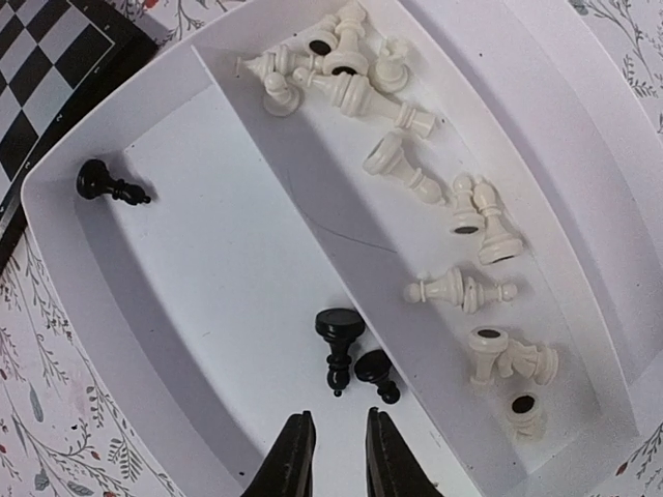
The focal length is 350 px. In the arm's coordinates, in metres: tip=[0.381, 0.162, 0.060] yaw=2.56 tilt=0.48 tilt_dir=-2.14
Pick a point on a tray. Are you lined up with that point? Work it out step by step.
Tray: at (197, 301)
Spot straight below the gripper: (338, 378)
Error right in the image ≈ -0.061 m
Error up in the image ≈ 0.031 m
Image right, in the arm's axes = (cos(yaw), sin(yaw)) = (cos(2.56), sin(2.56)) = (-0.836, 0.549)
Image up, in the arm's axes = (-sin(yaw), cos(yaw)) = (-0.549, -0.836)
Move = error right * image right + error up * image up = -0.061 * (-0.836, 0.549) + 0.031 * (-0.549, -0.836) = (0.034, -0.059) m
Target = tip + move = (0.381, 0.162) + (0.034, -0.059) = (0.415, 0.103) m
Length of the move = sqrt(0.034^2 + (-0.059)^2) = 0.068 m
Lined up (within 0.02 m)? 0.068 >= 0.02, so no
